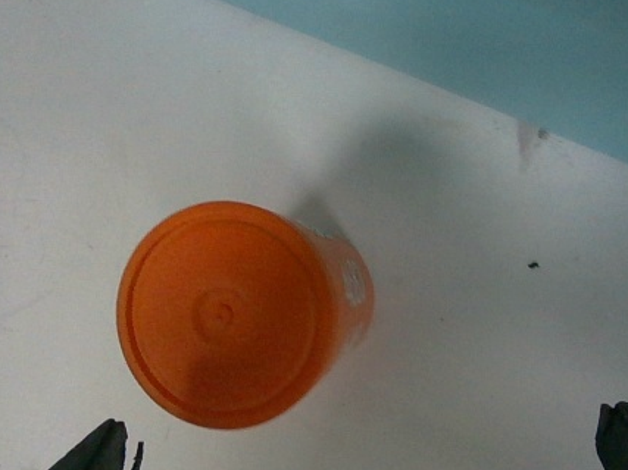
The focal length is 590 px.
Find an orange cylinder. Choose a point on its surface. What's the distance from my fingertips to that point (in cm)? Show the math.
Where the fingertips would meet: at (338, 424), depth ≈ 10.0 cm
Orange cylinder: at (243, 301), depth ≈ 11.4 cm
Forward = object depth - fingertip depth = 11.4 - 10.0 = 1.4 cm
Right of the fingertips ≈ -1.7 cm
Down from the fingertips ≈ -2.1 cm
Distance = √(forward² + right² + down²) = √(1.4² + (-1.7)² + (-2.1)²) = 3.0 cm
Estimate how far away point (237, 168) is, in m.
0.199
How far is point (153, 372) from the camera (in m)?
0.118
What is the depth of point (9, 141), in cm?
21.7
